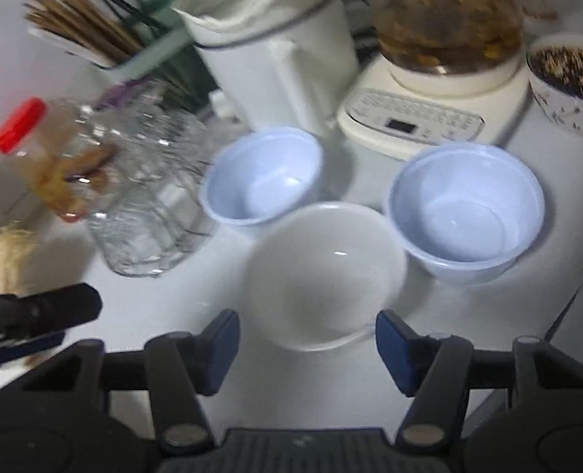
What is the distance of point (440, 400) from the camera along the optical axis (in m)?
0.066

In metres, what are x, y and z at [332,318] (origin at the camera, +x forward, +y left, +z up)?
(0.307, -0.032, -0.063)

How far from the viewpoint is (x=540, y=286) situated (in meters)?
0.260

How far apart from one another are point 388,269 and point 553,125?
0.237 m

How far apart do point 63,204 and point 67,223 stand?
0.040 meters

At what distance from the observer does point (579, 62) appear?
0.321 metres

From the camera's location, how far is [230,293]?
1.181 feet

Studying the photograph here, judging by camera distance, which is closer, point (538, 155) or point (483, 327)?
point (483, 327)

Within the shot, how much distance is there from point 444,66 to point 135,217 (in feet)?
1.034

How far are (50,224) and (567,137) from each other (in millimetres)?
692

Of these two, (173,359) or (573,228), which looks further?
(573,228)

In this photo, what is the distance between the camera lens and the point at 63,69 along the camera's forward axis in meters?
0.487

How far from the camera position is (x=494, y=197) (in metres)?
0.303

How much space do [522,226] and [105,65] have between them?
48.8cm

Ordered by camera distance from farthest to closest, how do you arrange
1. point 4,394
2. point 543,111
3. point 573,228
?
1. point 543,111
2. point 573,228
3. point 4,394

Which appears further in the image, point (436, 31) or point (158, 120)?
point (158, 120)

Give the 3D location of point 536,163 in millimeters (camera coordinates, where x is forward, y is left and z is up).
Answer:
(319, -225, 65)

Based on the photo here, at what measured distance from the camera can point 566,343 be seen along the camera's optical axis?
0.755 ft

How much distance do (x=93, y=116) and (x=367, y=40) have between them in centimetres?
38.8

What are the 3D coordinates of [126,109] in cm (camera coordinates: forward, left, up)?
(37.2, 16.9, 12.7)

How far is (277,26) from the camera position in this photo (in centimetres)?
34.8

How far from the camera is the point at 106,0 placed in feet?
1.419

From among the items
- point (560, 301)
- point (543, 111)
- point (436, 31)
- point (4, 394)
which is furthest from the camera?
point (543, 111)
